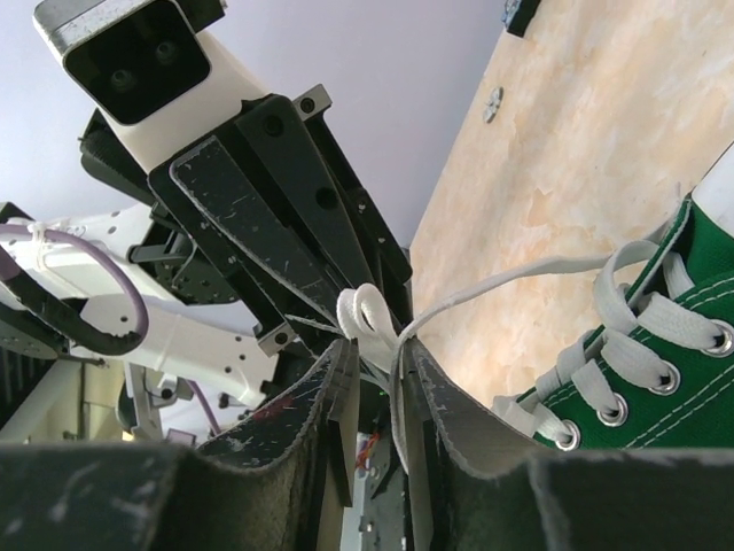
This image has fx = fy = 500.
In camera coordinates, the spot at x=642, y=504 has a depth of three centimetres.
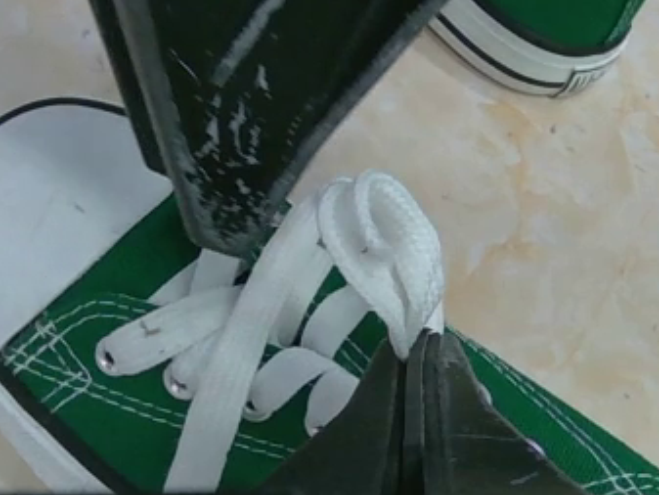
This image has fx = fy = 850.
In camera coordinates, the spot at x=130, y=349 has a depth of nineteen centimetres.
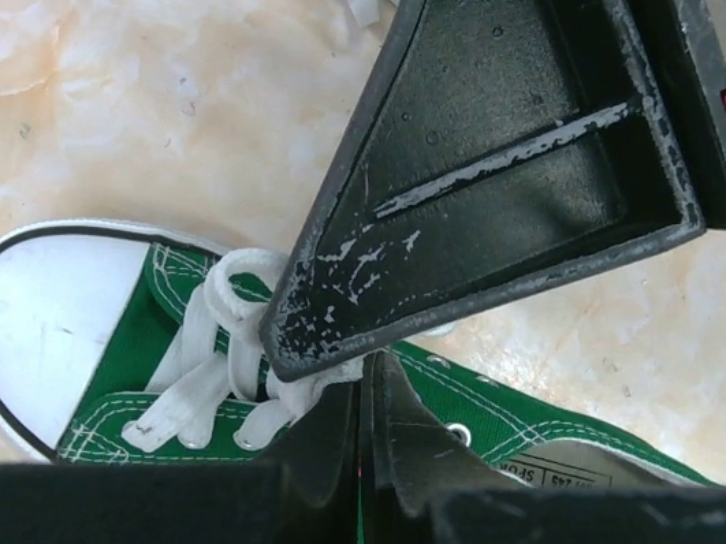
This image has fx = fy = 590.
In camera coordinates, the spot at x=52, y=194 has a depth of twenty-three centimetres.
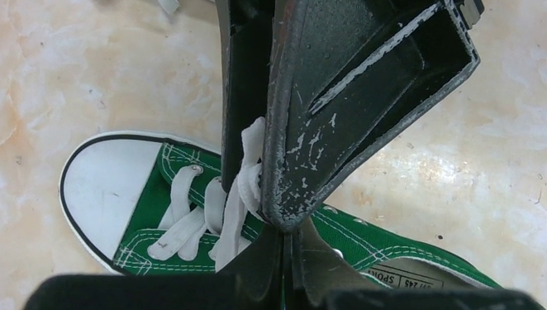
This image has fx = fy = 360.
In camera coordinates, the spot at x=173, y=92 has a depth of twenty-six centimetres.
